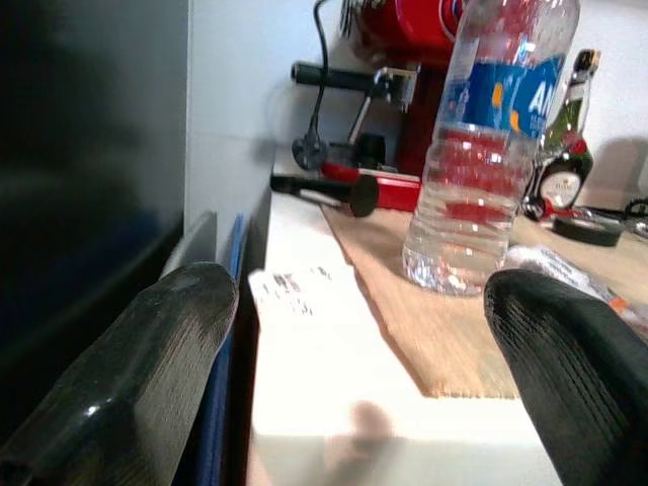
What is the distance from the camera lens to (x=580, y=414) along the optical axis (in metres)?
0.067

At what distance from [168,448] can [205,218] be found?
2.013 ft

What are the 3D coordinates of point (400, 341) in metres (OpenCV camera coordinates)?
(0.035, 0.047, 0.198)

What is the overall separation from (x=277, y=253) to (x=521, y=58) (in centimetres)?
19.1

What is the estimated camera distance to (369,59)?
53.0cm

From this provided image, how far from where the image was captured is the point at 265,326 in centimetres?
19.5

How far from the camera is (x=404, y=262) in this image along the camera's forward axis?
0.281 meters

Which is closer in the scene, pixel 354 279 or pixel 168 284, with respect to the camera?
pixel 168 284

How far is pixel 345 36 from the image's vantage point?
1.750 feet

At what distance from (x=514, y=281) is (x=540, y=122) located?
172 millimetres

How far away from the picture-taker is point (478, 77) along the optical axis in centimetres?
22.6

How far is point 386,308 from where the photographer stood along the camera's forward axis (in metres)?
0.231

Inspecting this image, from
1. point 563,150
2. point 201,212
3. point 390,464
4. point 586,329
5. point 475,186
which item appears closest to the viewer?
point 586,329

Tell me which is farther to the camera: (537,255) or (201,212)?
(201,212)

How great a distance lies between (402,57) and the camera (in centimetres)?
47.4

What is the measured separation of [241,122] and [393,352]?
0.555 meters

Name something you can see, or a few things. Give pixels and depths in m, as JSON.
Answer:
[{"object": "bottle", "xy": [488, 151], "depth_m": 0.232}]

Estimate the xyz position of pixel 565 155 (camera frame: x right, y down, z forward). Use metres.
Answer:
(0.340, -0.125, 0.592)
